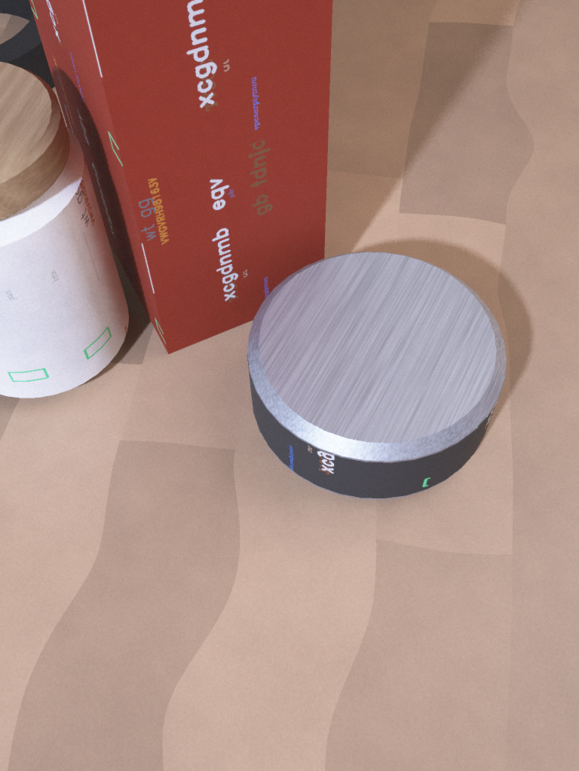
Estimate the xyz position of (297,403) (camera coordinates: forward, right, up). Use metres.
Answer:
(0.248, 0.002, -0.005)

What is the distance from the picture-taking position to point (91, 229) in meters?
0.252

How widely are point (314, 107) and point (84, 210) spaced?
0.076 metres

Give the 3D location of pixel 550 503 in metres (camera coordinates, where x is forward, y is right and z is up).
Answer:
(0.266, 0.087, -0.039)

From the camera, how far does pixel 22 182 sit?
0.711 ft

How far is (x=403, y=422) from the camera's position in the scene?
0.244 meters

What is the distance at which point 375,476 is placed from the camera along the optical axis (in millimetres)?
250

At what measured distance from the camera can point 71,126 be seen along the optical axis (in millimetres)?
294

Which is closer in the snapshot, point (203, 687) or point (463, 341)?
point (203, 687)

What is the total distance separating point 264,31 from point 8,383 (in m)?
0.146

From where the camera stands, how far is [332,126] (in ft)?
1.222

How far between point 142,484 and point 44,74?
22.3 cm

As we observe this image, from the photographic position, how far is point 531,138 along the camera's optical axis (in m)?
0.366

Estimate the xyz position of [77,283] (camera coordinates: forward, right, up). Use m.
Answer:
(0.254, -0.067, 0.032)

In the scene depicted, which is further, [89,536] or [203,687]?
[89,536]

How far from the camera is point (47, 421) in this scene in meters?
0.287

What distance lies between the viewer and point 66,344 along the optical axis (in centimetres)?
26.8

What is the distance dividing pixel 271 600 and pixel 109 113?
0.150 metres

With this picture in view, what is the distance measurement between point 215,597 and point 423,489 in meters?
0.075
